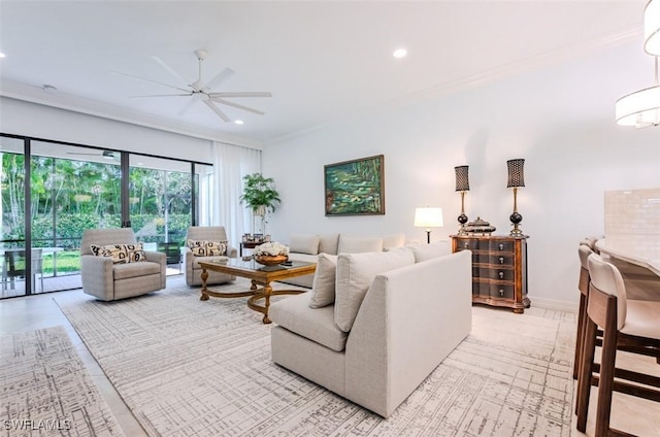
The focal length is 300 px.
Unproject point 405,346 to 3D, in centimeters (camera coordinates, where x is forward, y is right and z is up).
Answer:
(164, 41, -69)

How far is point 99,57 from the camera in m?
3.23

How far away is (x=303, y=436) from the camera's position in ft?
4.68

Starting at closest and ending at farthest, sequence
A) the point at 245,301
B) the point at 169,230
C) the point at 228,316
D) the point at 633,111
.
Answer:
the point at 633,111
the point at 228,316
the point at 245,301
the point at 169,230

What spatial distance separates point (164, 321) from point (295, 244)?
2502 millimetres

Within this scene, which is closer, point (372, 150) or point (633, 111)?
point (633, 111)

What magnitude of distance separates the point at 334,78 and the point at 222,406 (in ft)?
11.7

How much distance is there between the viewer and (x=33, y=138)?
4.28 m

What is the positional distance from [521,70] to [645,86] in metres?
1.08

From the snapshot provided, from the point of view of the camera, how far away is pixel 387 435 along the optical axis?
4.68 ft

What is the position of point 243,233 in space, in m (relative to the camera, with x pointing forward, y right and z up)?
(6.51, -1.85, -0.32)

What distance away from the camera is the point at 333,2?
2439mm

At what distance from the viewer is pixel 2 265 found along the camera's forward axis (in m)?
4.09

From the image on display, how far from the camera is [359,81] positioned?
3.88 metres

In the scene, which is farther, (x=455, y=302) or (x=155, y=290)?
(x=155, y=290)

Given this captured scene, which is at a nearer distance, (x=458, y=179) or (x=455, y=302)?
(x=455, y=302)

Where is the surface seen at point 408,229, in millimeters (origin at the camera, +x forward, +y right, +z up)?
(4457, 1161, -159)

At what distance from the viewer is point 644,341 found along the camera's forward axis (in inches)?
47.1

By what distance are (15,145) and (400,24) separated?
5269 millimetres

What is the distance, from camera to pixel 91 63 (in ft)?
11.0

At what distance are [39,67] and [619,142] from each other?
6.21 m

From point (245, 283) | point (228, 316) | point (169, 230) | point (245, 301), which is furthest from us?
point (169, 230)

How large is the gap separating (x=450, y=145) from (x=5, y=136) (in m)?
5.98
